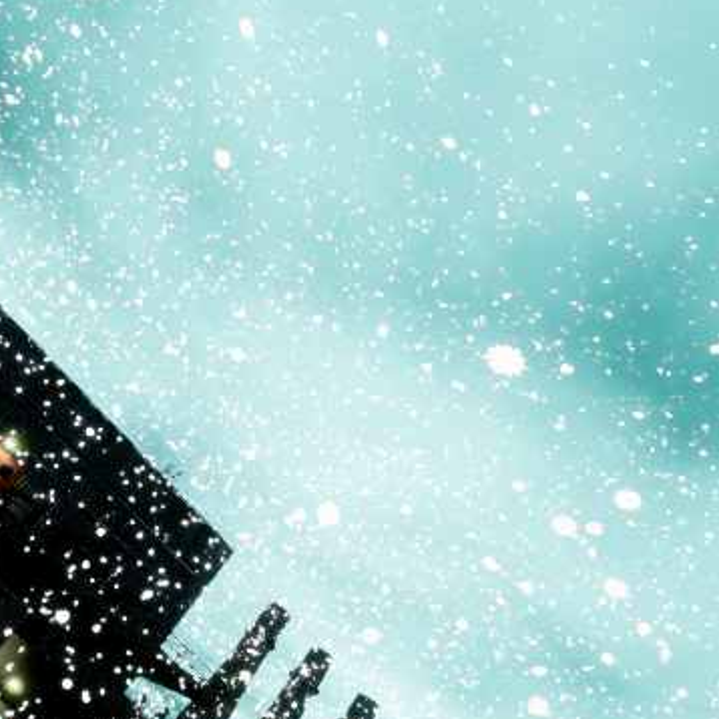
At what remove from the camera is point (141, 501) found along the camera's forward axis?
3186 cm

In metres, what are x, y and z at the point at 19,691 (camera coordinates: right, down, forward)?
(-15.65, 15.27, 25.59)

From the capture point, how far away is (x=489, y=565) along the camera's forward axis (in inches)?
323

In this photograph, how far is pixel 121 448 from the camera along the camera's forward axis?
3171 centimetres

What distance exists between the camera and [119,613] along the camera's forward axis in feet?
87.3

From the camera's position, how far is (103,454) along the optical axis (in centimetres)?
3120

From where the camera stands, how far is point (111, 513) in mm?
30772

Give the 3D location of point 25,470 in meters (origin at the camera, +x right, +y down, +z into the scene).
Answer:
(-16.16, 5.42, 28.45)

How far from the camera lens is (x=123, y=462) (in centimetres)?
3161

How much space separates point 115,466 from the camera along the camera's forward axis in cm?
3122

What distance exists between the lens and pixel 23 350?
98.5ft

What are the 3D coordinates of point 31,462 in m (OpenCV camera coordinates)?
(-16.00, 5.08, 28.77)
